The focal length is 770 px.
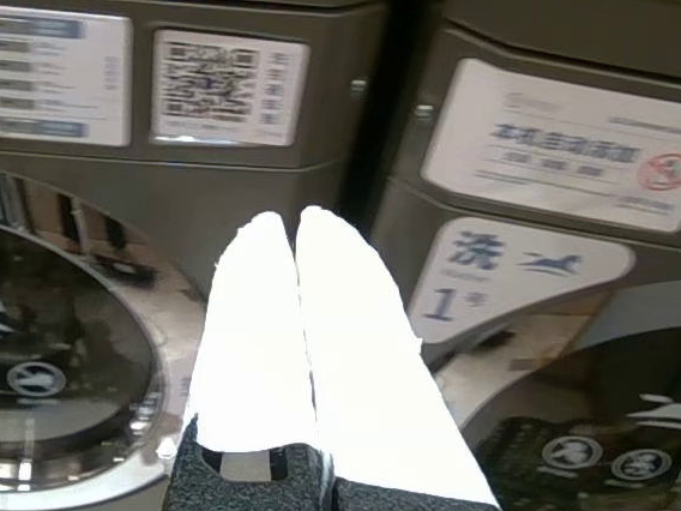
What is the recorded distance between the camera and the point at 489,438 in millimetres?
824

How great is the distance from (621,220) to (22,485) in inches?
27.88

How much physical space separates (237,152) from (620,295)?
33.1cm

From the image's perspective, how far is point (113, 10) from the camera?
490mm

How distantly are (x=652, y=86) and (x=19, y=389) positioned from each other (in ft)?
2.081

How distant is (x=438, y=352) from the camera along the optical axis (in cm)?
72.5

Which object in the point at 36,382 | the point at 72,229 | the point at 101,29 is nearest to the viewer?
the point at 101,29

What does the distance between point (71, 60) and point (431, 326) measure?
0.376 meters

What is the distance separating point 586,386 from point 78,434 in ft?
1.732

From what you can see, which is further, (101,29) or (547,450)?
(547,450)

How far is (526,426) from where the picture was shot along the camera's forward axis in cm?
81.1

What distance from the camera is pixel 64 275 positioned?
672 millimetres

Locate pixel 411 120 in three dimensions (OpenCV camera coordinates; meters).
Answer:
(0.050, -0.099, 0.587)

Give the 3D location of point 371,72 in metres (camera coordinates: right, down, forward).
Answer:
(0.021, -0.134, 0.584)

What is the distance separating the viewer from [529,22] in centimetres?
50.6

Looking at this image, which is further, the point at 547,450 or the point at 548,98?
the point at 547,450

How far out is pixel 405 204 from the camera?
0.629 m

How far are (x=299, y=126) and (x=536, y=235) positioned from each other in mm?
201

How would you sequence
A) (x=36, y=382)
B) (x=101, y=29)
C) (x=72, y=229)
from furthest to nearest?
(x=36, y=382), (x=72, y=229), (x=101, y=29)

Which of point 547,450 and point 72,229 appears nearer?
point 72,229

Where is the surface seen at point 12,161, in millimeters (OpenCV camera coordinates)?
(-247, -72, 563)

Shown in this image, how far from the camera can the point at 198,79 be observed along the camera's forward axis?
53.8cm

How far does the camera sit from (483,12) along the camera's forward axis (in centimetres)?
51.4
